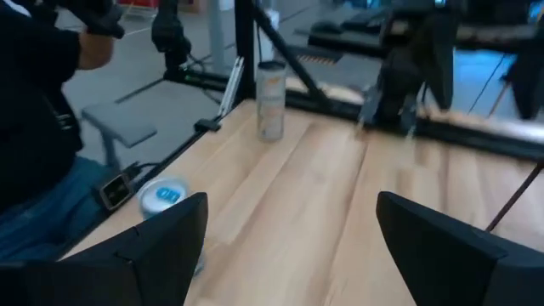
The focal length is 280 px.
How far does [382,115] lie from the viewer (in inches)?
24.85

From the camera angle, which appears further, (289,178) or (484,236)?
(289,178)

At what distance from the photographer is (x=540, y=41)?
23.8 centimetres

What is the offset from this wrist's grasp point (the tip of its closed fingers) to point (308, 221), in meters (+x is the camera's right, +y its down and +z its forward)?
(0.049, 0.084, 0.315)

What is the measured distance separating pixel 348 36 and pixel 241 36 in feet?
1.758

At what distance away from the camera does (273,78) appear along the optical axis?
0.498m

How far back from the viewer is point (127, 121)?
30.50 inches

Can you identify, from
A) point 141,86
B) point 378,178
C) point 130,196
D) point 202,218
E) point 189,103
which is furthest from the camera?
point 141,86

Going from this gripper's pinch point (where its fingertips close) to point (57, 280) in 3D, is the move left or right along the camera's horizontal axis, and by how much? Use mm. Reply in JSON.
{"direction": "left", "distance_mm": 41}

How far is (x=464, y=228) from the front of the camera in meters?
0.073

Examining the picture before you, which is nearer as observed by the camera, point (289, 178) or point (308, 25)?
point (289, 178)

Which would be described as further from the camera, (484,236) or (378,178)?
(378,178)

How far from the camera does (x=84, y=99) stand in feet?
7.810

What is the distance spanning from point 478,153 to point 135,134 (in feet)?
2.666

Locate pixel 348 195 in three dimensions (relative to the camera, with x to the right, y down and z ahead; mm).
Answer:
(134, 70, 468)

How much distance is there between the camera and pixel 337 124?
2.129 feet

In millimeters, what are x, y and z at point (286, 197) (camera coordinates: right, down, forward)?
(27, 71, 461)

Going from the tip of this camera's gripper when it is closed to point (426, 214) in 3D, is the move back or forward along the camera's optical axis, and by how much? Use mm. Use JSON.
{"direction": "back", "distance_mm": 28}

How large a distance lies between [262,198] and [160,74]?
2.812 m

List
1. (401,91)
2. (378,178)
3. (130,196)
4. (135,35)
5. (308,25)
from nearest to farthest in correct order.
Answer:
(130,196) < (378,178) < (401,91) < (308,25) < (135,35)

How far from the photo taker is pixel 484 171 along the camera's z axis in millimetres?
525

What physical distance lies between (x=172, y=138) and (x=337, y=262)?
178.4 centimetres

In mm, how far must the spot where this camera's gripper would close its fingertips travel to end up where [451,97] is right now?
213

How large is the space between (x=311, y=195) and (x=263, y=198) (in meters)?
0.081

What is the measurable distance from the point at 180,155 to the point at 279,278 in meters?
0.316

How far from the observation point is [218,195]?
46.2cm

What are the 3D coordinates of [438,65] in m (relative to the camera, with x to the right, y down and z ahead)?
(0.150, -0.081, 0.243)
